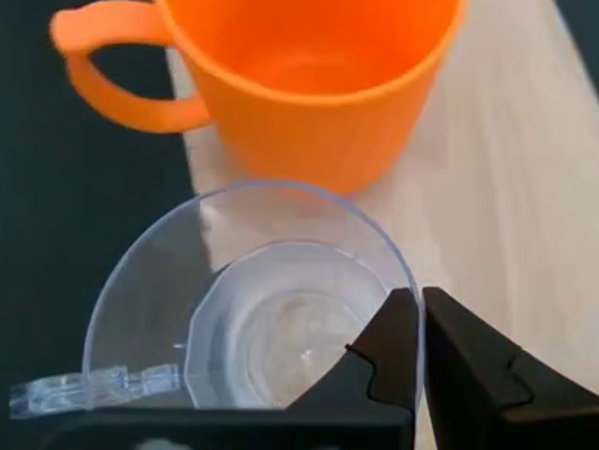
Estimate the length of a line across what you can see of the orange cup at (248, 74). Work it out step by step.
Physical size ~ 11.2 cm
Edge pixels: (69, 74), (435, 74)
Apparent size = 435 - 69 = 366 px
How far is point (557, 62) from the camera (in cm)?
25.6
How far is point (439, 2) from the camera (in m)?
0.152
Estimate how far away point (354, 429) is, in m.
0.034
